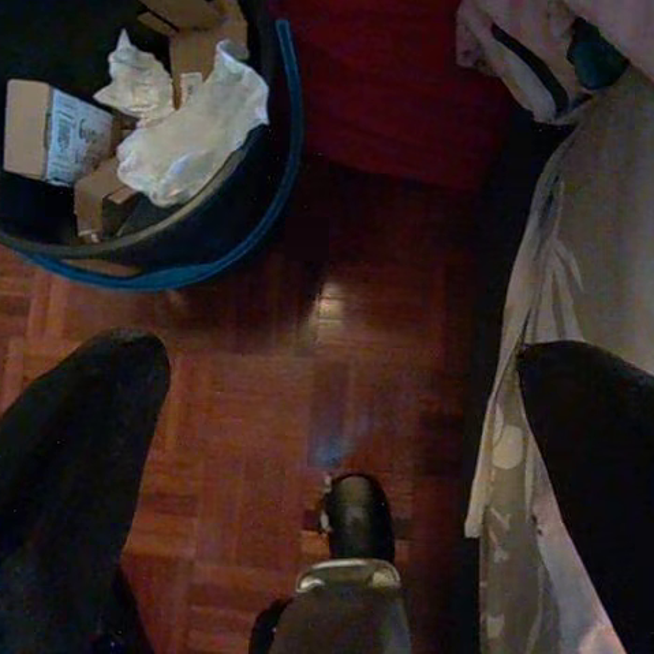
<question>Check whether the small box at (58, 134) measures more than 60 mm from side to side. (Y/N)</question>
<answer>Y</answer>
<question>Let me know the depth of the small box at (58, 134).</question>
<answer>516 mm</answer>
